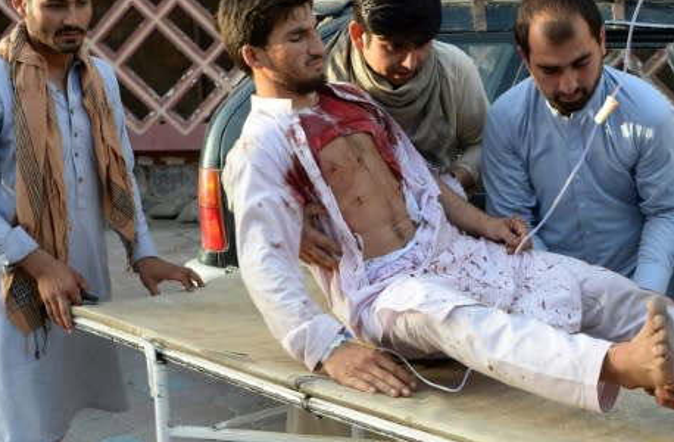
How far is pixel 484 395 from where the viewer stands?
1.98m

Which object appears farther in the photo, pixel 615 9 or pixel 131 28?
pixel 131 28

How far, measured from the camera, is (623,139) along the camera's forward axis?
96.6 inches

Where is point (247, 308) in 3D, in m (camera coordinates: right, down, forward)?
(-0.21, 0.21, 2.60)

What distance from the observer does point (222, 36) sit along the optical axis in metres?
2.38

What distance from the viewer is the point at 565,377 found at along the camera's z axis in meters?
1.78

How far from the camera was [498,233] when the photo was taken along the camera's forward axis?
2382 mm

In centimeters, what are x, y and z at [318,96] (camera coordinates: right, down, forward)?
(-4, -28, 239)

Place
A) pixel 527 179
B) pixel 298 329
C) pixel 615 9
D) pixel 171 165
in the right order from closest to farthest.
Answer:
pixel 298 329, pixel 527 179, pixel 615 9, pixel 171 165

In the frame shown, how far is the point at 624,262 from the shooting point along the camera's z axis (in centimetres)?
254

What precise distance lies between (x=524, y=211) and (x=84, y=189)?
1087 mm

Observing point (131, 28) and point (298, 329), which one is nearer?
point (298, 329)

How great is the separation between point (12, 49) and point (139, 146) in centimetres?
368

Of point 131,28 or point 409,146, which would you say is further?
point 131,28

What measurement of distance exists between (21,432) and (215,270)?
886mm

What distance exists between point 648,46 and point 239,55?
1.48 metres

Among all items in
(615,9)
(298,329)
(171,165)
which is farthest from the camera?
(171,165)

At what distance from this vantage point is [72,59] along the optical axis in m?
2.71

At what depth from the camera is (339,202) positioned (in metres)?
2.28

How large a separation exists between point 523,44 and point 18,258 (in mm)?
1252

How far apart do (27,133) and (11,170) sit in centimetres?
12

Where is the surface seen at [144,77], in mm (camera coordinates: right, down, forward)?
(-1224, -917, 6991)

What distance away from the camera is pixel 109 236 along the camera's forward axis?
6230 millimetres
